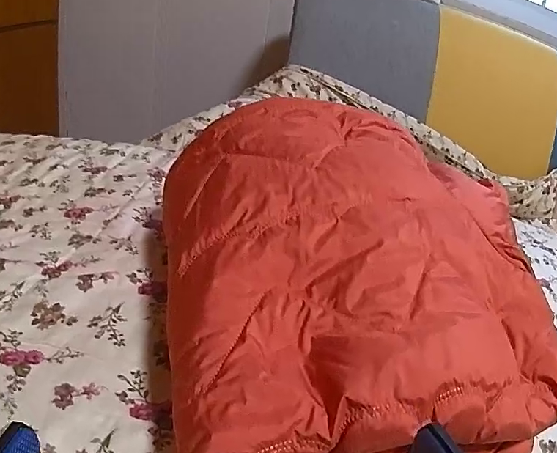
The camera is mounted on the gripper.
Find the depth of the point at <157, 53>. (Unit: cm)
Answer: 154.5
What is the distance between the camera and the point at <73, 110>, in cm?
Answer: 172.0
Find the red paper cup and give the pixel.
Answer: Not in view
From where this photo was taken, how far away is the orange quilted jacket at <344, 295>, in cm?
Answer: 23.3
